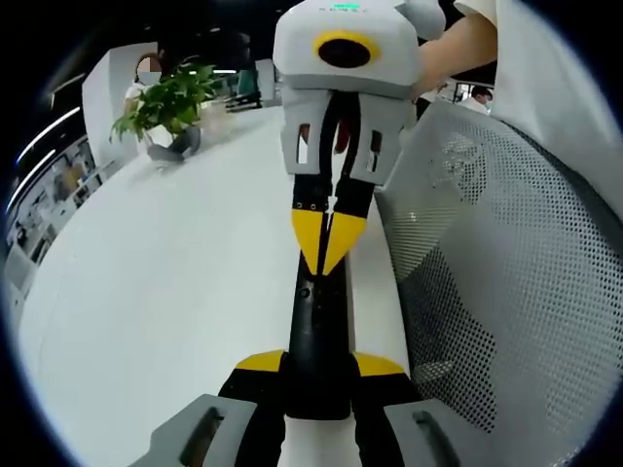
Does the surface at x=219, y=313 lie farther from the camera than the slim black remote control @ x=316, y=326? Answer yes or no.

Yes

